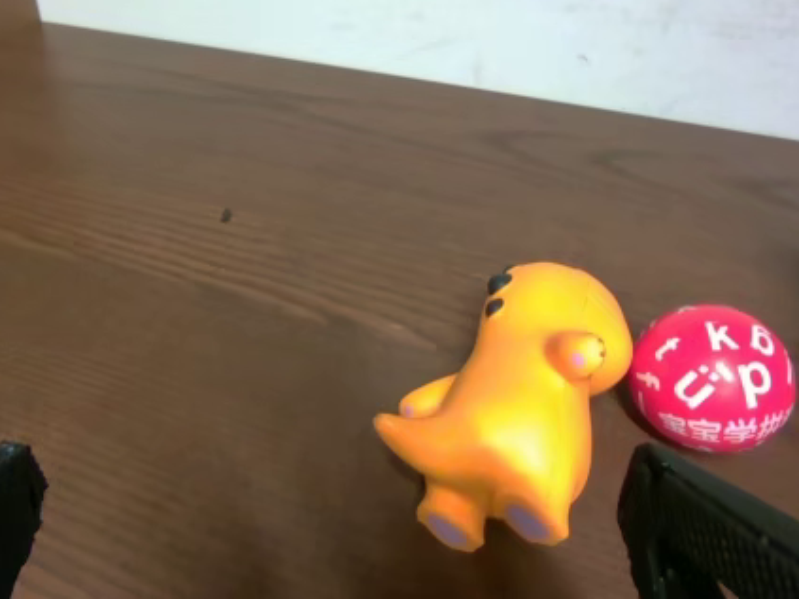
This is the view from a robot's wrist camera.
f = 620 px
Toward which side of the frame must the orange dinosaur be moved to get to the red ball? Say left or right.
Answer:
right
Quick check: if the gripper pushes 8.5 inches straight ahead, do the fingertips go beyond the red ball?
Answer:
yes
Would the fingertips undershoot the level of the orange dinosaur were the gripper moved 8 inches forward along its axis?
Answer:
no
